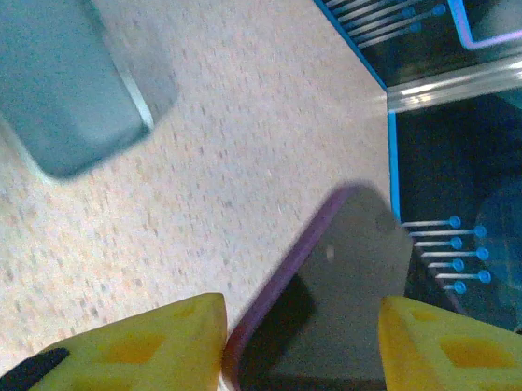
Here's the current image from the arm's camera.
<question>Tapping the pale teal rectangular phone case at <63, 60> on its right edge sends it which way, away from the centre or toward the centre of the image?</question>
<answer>away from the centre</answer>
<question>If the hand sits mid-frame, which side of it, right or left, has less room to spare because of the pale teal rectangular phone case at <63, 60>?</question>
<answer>left</answer>
